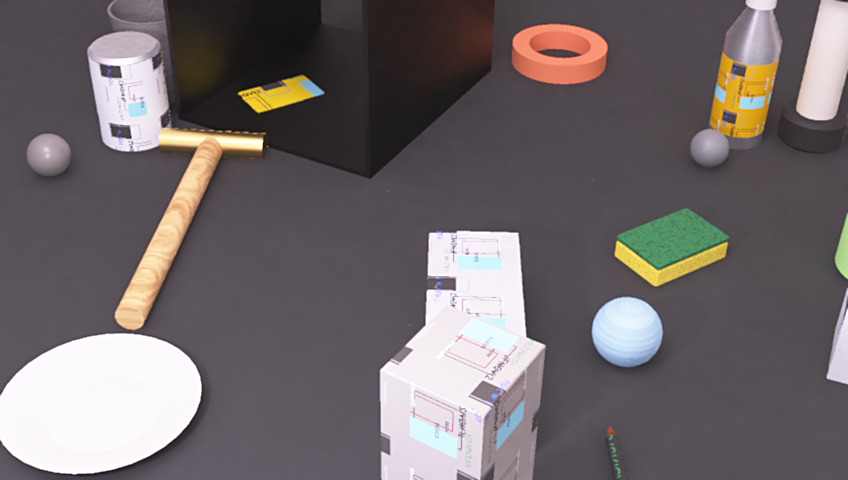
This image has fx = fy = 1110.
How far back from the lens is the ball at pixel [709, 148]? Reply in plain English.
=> 115.5 centimetres.
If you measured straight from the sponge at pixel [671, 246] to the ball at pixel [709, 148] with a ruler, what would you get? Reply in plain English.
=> Somewhere around 18.3 centimetres.
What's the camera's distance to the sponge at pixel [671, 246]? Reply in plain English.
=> About 101.9 centimetres from the camera.
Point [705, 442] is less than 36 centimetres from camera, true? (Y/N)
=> N
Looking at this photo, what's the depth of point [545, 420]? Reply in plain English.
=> The depth is 87.0 centimetres.
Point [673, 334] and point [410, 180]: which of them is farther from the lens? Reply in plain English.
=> That would be point [410, 180].
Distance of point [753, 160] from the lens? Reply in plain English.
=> Roughly 119.3 centimetres.
